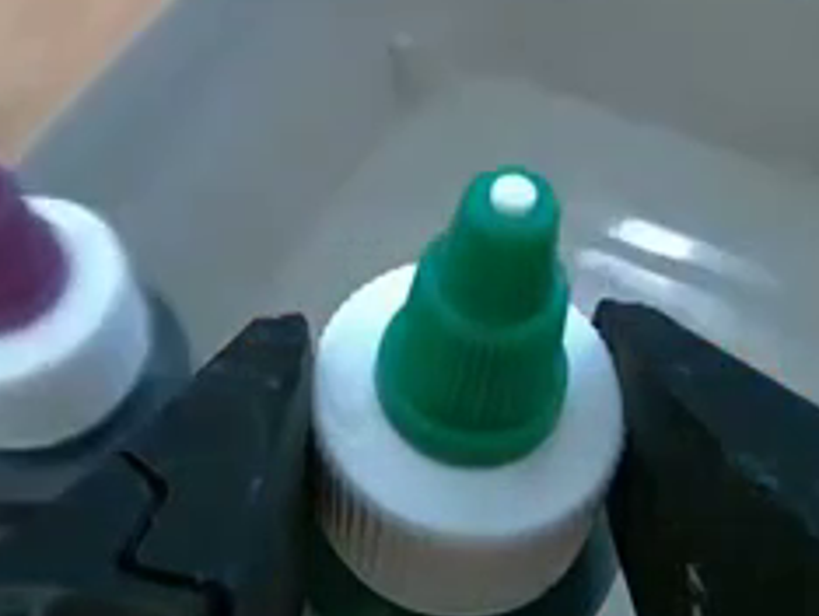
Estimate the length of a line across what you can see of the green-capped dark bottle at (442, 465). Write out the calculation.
Physical size ≈ 2.2 cm
Edges: (320, 457), (606, 476)
Size in the image = sqrt((606 - 320)^2 + (476 - 457)^2) = 287 px
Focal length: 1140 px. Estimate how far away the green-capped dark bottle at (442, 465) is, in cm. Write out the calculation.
Depth = focal length * physical size / size in the image = 1140 * 2.2 / 287 = 8.7 cm
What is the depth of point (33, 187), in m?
0.170
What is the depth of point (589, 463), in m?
0.087
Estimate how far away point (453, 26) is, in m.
0.266
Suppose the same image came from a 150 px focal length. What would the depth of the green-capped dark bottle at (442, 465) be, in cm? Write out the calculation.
Depth = focal length * physical size / size in the image = 150 * 2.2 / 287 = 1.1 cm
